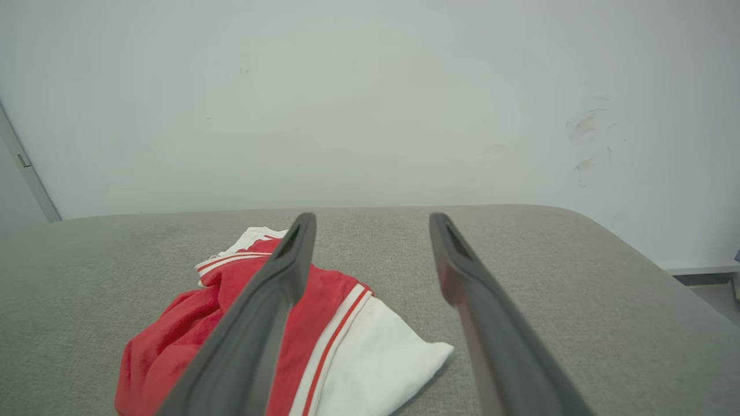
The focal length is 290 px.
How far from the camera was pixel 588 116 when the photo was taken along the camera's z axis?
23.48 inches

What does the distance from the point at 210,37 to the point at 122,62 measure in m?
0.23

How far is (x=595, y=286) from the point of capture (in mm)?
311

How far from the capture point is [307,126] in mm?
646

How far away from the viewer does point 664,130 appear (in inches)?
23.48

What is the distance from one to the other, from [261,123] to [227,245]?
34.9 centimetres

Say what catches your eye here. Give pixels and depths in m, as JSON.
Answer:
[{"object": "garment", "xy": [324, 330], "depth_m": 0.234}]

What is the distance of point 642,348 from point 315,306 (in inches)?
11.51

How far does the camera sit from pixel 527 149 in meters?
0.63

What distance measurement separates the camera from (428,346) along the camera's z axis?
0.766ft

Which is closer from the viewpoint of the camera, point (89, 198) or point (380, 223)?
point (380, 223)

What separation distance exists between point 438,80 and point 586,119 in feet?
1.09

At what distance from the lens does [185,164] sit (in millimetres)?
702

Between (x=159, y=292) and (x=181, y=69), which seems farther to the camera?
(x=181, y=69)

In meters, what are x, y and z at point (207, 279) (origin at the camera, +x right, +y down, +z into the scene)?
(-0.150, 0.069, 0.261)

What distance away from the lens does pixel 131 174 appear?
28.53 inches

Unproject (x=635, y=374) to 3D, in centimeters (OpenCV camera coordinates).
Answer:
(21.9, 13.9, 22.0)

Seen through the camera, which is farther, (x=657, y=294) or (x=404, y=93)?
(x=404, y=93)
